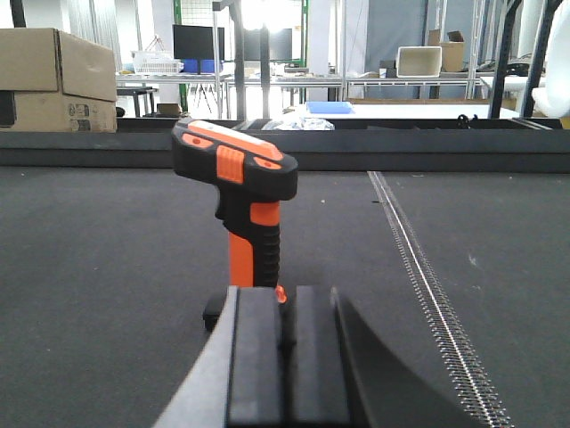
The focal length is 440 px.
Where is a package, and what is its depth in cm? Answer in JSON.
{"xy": [58, 86], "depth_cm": 97.8}
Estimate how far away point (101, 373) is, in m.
0.351
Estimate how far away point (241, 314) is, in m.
0.103
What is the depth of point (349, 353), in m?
0.087
